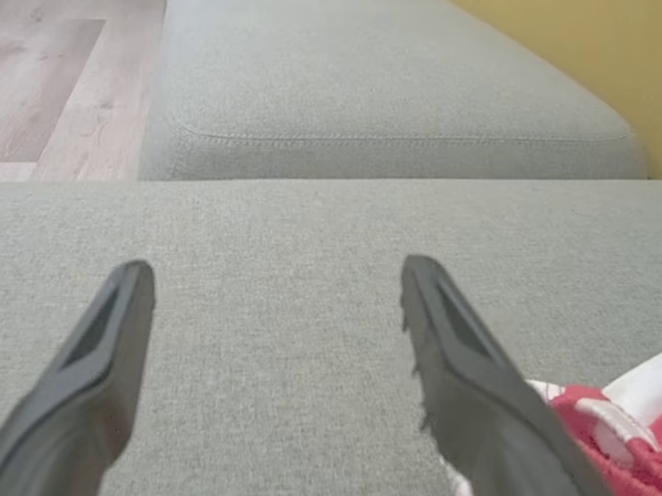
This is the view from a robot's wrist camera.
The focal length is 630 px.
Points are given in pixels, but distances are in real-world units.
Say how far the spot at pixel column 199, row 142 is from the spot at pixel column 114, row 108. 100.4 centimeters
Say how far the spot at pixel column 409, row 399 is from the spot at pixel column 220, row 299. 10.9 centimeters
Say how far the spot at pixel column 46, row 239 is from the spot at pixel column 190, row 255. 9.2 centimeters
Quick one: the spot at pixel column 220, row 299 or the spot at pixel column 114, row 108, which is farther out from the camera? the spot at pixel column 114, row 108
